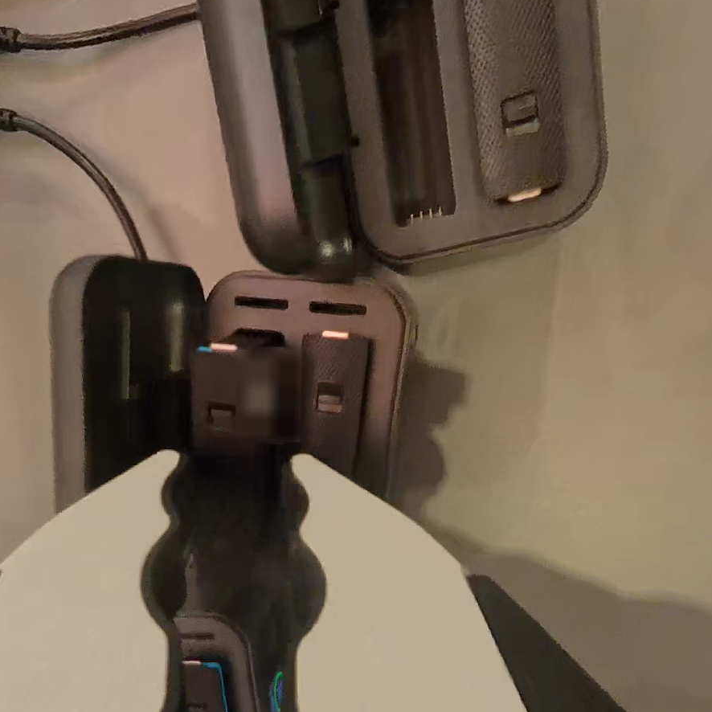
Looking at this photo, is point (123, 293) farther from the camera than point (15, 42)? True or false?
false
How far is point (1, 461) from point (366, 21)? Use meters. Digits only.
0.179
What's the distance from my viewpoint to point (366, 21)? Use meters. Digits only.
0.148
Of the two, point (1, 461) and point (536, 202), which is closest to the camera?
point (536, 202)
